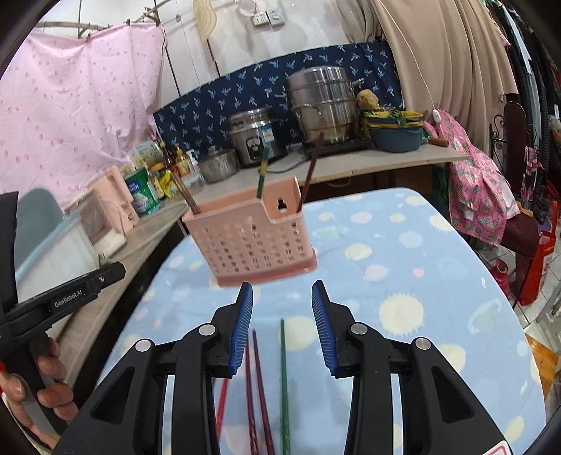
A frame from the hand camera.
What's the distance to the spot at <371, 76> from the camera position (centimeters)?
It's 83.8 centimeters away.

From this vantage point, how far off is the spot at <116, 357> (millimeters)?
Close to 274 millimeters.

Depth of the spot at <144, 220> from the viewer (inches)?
The spot at <144, 220> sits about 27.6 inches away.

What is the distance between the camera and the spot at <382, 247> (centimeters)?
It's roughly 34.9 centimeters from the lens.

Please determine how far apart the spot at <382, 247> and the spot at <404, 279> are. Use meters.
Somewhere around 0.084 meters.

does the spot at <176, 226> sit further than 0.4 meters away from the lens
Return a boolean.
True

